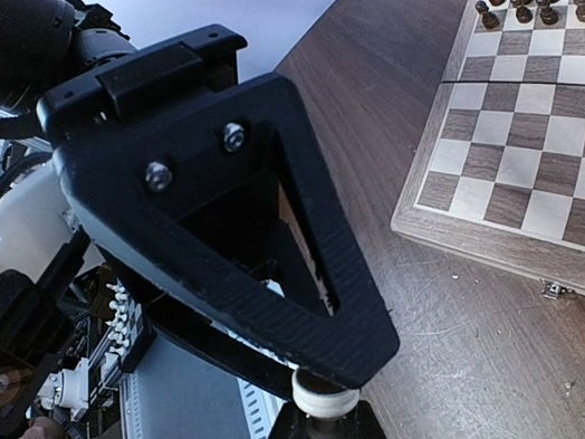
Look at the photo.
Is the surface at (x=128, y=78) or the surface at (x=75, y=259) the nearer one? The surface at (x=128, y=78)
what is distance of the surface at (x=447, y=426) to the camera 233 mm
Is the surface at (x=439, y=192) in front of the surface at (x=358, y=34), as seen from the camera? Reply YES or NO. YES
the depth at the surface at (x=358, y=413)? 81 mm
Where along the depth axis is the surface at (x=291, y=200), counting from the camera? 94 mm
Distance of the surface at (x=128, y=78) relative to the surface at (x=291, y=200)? 53 mm
